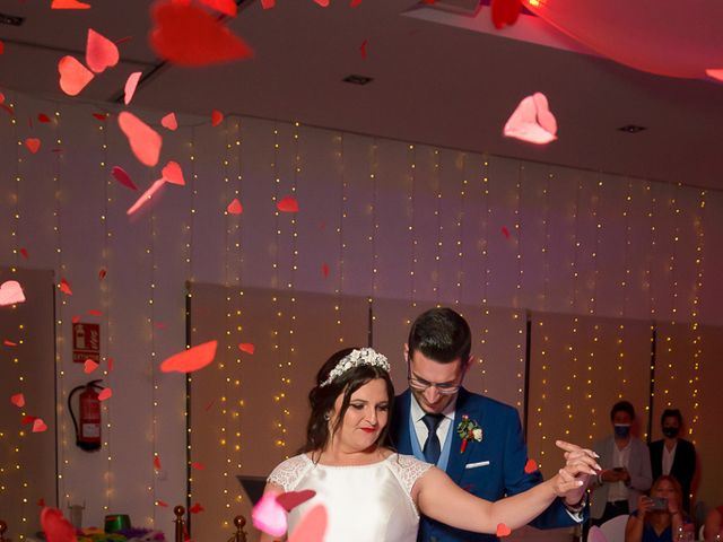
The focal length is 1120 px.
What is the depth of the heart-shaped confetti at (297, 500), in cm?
313.9
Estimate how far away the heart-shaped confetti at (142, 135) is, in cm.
360.2
